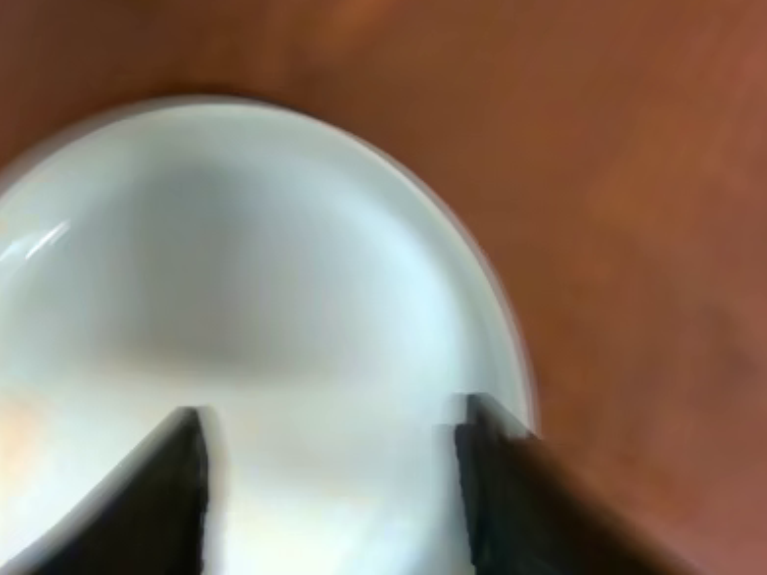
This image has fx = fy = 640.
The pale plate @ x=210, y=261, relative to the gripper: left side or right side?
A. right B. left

B

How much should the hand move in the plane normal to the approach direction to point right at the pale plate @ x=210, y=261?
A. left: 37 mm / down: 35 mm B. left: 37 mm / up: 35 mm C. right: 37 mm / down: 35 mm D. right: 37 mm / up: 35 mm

A

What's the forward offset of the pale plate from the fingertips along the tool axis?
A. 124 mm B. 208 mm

A

